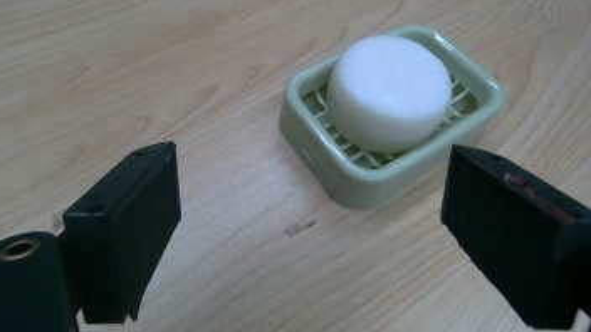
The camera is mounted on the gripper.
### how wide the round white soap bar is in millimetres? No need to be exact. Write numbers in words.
Sixty-two millimetres

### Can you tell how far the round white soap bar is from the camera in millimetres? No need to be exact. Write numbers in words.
One hundred ninety-one millimetres

